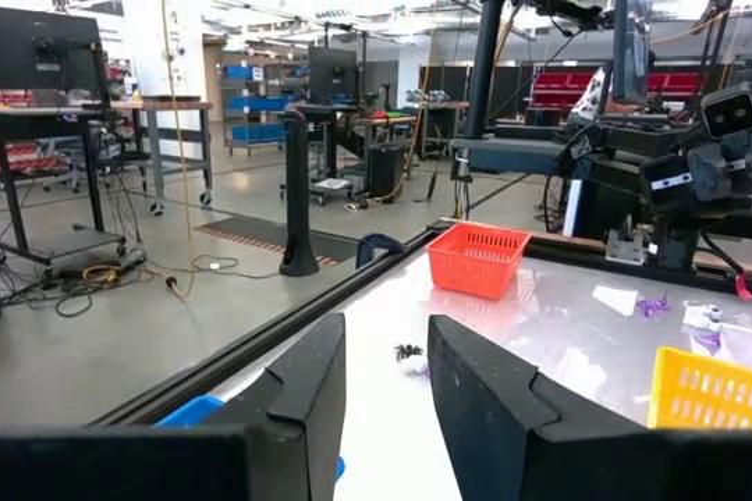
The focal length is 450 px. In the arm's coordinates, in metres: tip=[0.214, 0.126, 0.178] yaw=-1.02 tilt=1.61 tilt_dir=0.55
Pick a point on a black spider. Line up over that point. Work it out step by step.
Black spider: at (407, 350)
Spot straight below the gripper: below the picture
Gap right in the picture ≈ 0.048 m
Gap up in the picture ≈ 0.298 m
Picture right, in the arm's axes = (cos(yaw), sin(yaw)) = (cos(-1.02), sin(-1.02)) = (0.523, -0.852)
Picture up, in the arm's axes = (-sin(yaw), cos(yaw)) = (0.852, 0.523)
Move = gap right * picture right + gap up * picture up = 0.048 * (0.523, -0.852) + 0.298 * (0.852, 0.523) = (0.279, 0.115) m
New position = tip + move = (0.214, 0.126) + (0.279, 0.115) = (0.493, 0.241) m
Length of the move = sqrt(0.279^2 + 0.115^2) = 0.302 m
Lined up already (within 0.02 m)? 0.302 >= 0.02, so no
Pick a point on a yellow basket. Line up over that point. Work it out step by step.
Yellow basket: at (713, 394)
Spot straight below the gripper: below the picture
Gap right in the picture ≈ 0.282 m
Gap up in the picture ≈ 0.207 m
Picture right, in the arm's axes = (cos(yaw), sin(yaw)) = (cos(-1.02), sin(-1.02)) = (0.523, -0.852)
Picture up, in the arm's axes = (-sin(yaw), cos(yaw)) = (0.852, 0.523)
Move = gap right * picture right + gap up * picture up = 0.282 * (0.523, -0.852) + 0.207 * (0.852, 0.523) = (0.324, -0.132) m
New position = tip + move = (0.214, 0.126) + (0.324, -0.132) = (0.538, -0.006) m
Length of the move = sqrt(0.324^2 + (-0.132)^2) = 0.350 m
Lined up already (within 0.02 m)? 0.350 >= 0.02, so no
